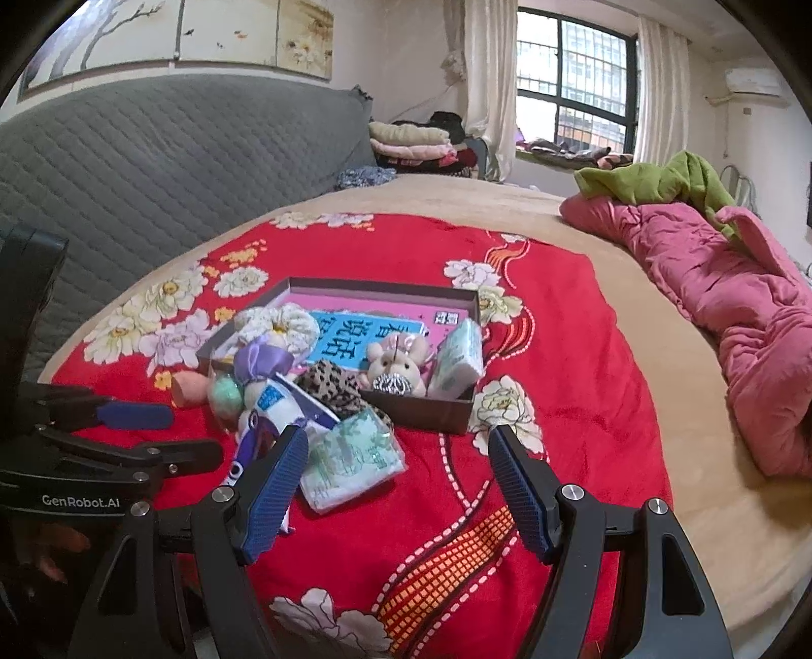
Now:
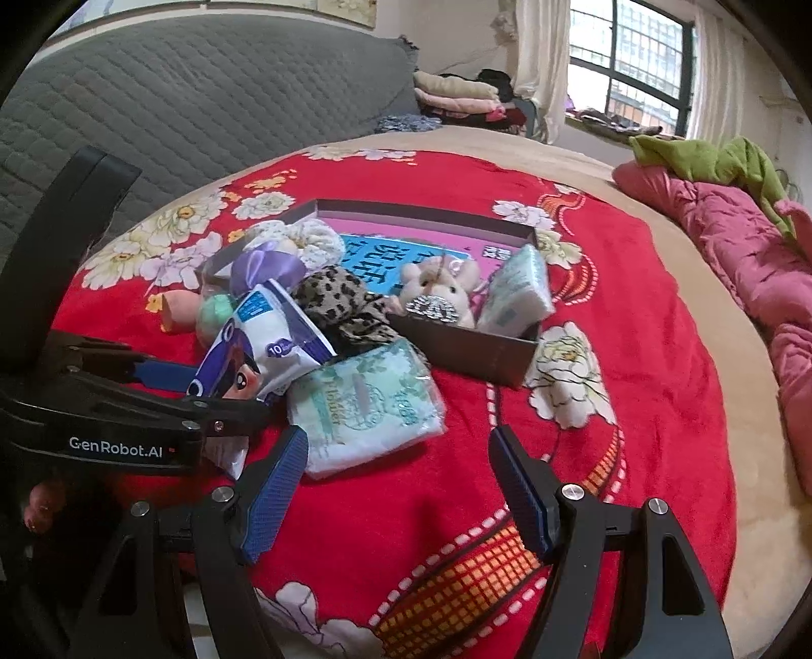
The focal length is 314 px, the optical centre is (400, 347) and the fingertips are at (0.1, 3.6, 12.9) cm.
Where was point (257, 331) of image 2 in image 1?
[277, 415]
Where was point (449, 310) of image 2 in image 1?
[405, 384]
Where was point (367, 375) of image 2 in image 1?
[347, 437]
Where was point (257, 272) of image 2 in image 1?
[255, 362]
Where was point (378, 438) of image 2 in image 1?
[361, 480]
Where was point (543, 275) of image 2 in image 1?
[477, 345]
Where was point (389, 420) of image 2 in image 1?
[367, 467]
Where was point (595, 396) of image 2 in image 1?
[523, 434]
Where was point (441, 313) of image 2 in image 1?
[398, 387]
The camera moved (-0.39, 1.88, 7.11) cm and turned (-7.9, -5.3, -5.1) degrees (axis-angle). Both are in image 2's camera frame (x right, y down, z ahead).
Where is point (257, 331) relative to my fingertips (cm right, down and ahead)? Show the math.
In image 1: (277, 415)
Lens distortion: too large to triangulate
Estimated depth ~ 14.8 cm
Right of the camera ~ -7.3 cm
Down from the camera ~ -0.8 cm
From the fingertips = (right, down, depth) - fingertips = (-7.3, -0.8, 14.8) - (0.1, 3.6, 12.9) = (-7.4, -4.4, 1.9) cm
Would the fingertips close on that exact spot? no
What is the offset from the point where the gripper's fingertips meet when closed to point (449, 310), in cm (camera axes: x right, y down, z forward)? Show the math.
In image 1: (405, 384)
Lens distortion: small
With the camera's turn undone = (405, 384) rotated by (7.9, 5.3, 5.1) degrees = (433, 342)
Shift in y = 342 - 310 = 32 px
Pixels from centre = 342 - 347 = -5 px
Depth = (focal length * move down - pixels from centre * move ahead) / shift = (314 * 1.88 - (-5) * 7.11) / 32 = (590.32 - (-35.55)) / 32 = 625.87 / 32 = 19.6 cm
Right of the camera = (x - centre x) * depth / focal length = (449 - 400) * 19.6 / 314 = 3.1 cm
Down from the camera = (y - centre y) * depth / focal length = (310 - 347) * 19.6 / 314 = -2.3 cm
From the fingertips = (right, down, depth) - fingertips = (3.1, -2.3, 19.6) - (0.1, 3.6, 12.9) = (3.0, -5.9, 6.7) cm
Would the fingertips close on that exact spot? no
